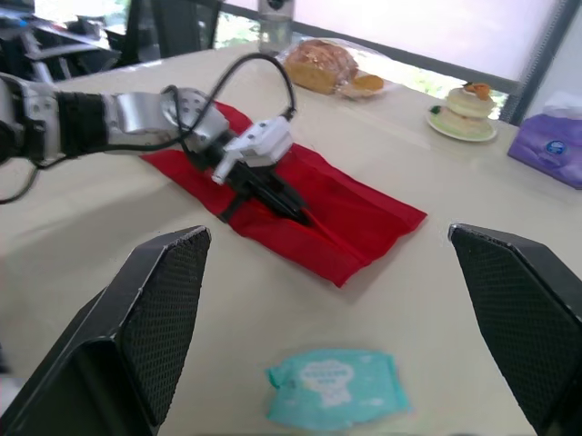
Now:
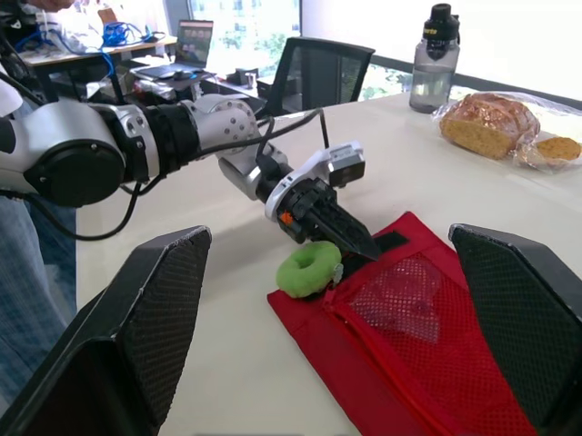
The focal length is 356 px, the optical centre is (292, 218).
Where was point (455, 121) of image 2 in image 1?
[293, 63]
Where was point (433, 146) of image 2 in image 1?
[279, 86]
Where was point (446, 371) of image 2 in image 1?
[285, 235]
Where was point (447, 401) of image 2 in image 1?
[286, 251]
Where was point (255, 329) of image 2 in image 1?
[142, 236]
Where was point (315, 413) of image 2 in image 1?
hidden
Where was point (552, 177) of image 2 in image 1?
[366, 105]
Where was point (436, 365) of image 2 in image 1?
[279, 233]
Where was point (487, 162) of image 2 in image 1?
[320, 96]
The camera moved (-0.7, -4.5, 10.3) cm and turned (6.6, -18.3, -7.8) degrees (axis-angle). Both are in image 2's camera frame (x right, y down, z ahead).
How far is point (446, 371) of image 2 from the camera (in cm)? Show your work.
Match in image 1: (285, 235)
Lens distortion: small
Corrected for the turn = (285, 235) rotated by (-6.6, 18.3, 7.8) degrees = (397, 285)
Parallax in y = 285 - 371 = -86 px
Pixels from centre = 285 - 218 = 67 px
Depth = (focal length * move down - pixels from centre * move ahead) / parallax = (356 * (-4.5) - 67 * 10.3) / (-86) = (-1602 - 690.1) / (-86) = -2292.1 / (-86) = 26.7 cm
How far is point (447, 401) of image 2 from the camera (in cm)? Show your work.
Match in image 1: (286, 251)
Lens distortion: small
Corrected for the turn = (286, 251) rotated by (-6.6, 18.3, 7.8) degrees = (396, 303)
Parallax in y = 303 - 401 = -98 px
Pixels from centre = 303 - 218 = 85 px
Depth = (focal length * move down - pixels from centre * move ahead) / parallax = (356 * (-4.5) - 85 * 10.3) / (-98) = (-1602 - 875.5) / (-98) = -2477.5 / (-98) = 25.3 cm
